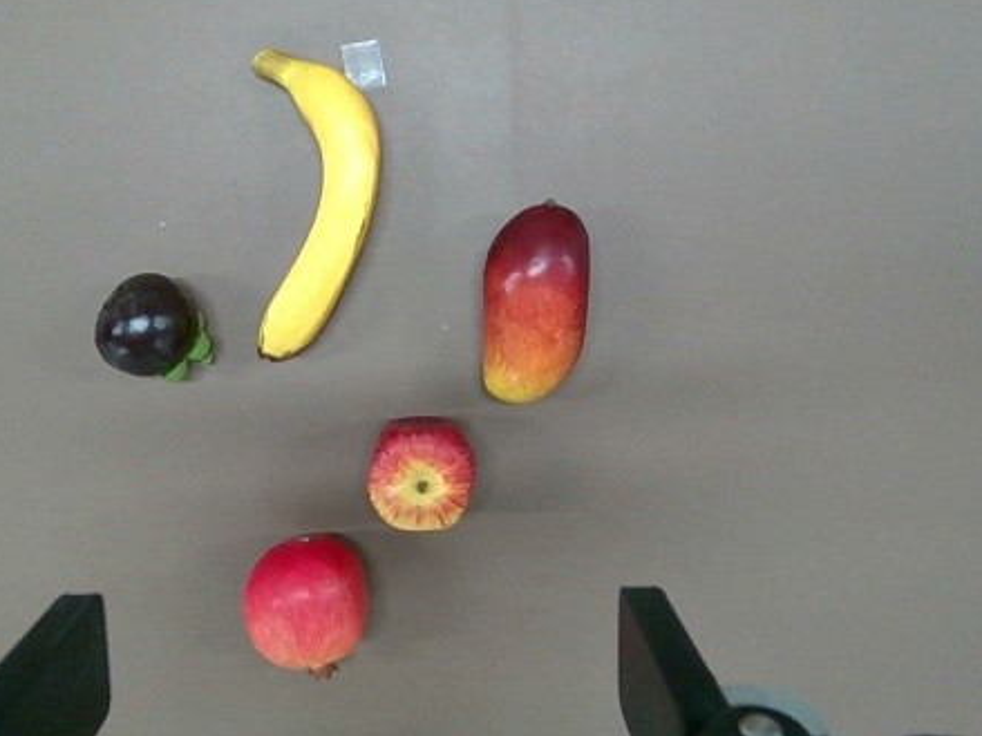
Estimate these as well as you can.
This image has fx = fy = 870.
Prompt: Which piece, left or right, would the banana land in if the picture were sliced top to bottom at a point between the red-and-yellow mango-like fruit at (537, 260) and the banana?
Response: left

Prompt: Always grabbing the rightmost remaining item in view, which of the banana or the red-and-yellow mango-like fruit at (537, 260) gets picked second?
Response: the banana

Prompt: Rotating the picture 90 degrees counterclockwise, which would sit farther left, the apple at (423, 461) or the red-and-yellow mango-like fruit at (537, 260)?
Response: the red-and-yellow mango-like fruit

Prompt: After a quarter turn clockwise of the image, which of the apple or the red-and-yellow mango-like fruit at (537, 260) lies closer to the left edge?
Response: the apple

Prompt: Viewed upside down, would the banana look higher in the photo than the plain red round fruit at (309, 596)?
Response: no

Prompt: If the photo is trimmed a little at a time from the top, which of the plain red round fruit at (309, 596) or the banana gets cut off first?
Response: the banana

